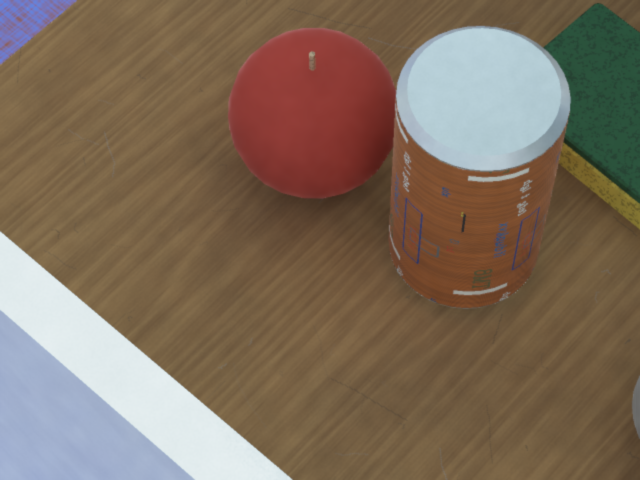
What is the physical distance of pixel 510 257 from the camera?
67.0 centimetres

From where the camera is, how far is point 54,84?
2.516ft

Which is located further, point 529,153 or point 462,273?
point 462,273

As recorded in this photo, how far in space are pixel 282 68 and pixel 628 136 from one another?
158 millimetres

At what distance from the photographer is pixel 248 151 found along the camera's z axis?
698 millimetres

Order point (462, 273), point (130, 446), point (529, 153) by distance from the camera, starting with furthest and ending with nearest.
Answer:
point (462, 273) > point (529, 153) > point (130, 446)

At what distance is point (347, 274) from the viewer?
71.6cm

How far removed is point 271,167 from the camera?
2.278 ft

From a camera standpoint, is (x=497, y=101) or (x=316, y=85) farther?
(x=316, y=85)

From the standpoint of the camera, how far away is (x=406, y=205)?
2.150 feet

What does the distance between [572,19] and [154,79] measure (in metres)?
0.202

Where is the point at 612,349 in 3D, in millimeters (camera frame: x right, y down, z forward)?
(125, 47, 697)

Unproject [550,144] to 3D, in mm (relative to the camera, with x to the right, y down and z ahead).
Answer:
(86, -36, 608)

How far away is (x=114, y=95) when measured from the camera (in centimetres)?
76.3

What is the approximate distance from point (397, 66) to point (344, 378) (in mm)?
163

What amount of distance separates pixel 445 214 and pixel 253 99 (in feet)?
0.346

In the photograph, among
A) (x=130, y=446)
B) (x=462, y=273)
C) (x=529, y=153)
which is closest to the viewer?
(x=130, y=446)

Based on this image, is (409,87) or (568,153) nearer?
(409,87)

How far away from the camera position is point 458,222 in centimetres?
63.9

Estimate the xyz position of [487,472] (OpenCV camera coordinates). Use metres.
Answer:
(0.069, 0.096, 0.671)

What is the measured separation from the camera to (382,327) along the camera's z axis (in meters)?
0.703

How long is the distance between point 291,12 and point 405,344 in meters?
0.184

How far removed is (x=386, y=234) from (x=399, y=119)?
11.6 cm
